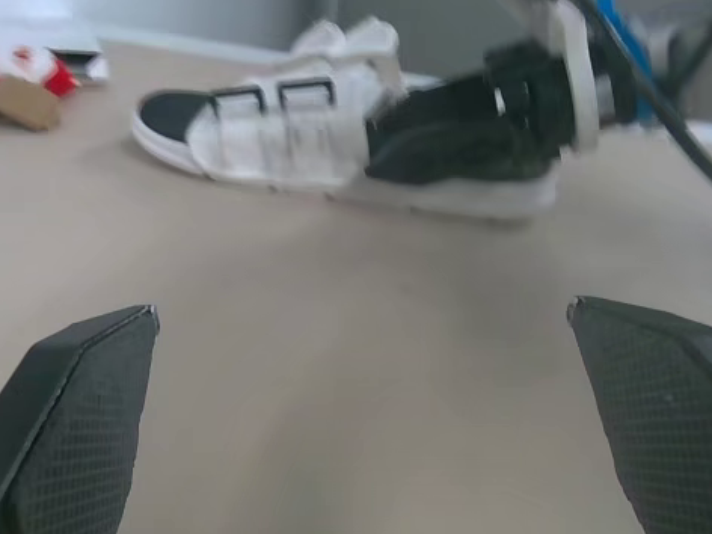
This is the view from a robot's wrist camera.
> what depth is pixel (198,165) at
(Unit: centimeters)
35.9cm
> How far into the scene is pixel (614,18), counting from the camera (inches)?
11.6in
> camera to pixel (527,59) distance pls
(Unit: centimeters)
29.1cm
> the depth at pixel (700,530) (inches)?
2.7in
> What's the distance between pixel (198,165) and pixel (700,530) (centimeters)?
33.3cm
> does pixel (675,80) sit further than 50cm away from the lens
nope
